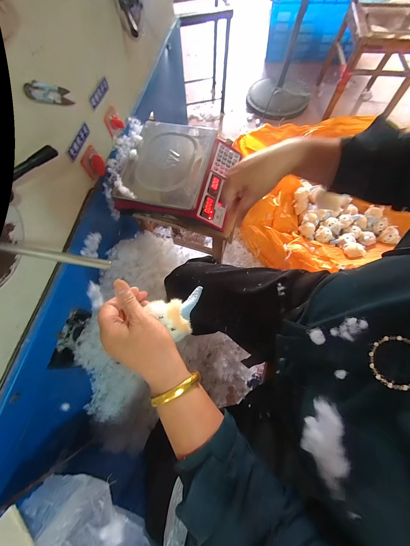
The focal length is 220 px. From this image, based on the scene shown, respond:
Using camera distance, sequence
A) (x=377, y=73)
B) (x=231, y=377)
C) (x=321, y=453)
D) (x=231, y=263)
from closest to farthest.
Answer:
(x=321, y=453) < (x=231, y=377) < (x=231, y=263) < (x=377, y=73)

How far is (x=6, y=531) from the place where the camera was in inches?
13.76

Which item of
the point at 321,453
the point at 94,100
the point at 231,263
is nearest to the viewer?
the point at 321,453

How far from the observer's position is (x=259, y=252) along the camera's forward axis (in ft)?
3.377

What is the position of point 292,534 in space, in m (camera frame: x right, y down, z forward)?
(0.077, 0.229, 0.190)

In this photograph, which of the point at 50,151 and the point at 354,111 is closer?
the point at 50,151

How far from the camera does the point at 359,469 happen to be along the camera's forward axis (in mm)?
158

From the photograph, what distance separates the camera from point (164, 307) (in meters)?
0.281

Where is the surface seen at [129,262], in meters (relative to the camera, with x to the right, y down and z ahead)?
(-0.228, -0.031, 0.654)

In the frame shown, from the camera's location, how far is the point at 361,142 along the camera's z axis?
0.294 m

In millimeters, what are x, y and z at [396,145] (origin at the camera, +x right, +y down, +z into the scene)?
(255, -170, 288)

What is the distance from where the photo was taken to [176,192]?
0.568 metres

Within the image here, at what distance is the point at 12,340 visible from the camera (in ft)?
1.344

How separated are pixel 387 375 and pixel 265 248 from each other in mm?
882

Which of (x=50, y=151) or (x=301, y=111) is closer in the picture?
(x=50, y=151)

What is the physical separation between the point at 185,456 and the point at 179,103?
1.592 m

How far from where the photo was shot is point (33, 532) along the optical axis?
0.362 meters

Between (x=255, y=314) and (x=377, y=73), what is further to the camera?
(x=377, y=73)

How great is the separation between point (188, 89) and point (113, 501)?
6.547 feet

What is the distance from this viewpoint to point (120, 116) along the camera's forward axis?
24.68 inches

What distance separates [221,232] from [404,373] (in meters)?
0.507

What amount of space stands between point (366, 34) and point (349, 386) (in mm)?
1693

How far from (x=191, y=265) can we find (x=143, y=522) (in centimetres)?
49.5
